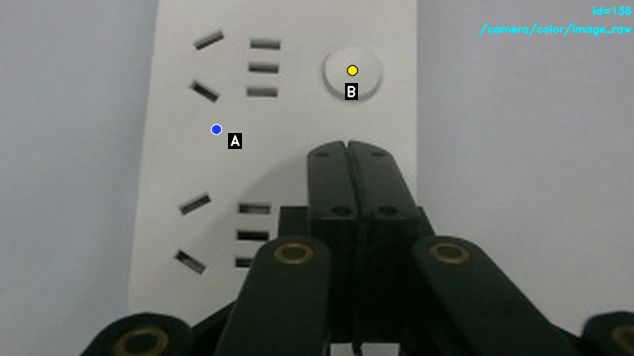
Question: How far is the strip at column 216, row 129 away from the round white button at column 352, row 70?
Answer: 3.8 cm

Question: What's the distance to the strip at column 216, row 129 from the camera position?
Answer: 11.7 cm

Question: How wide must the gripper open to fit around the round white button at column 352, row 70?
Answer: 1.5 cm

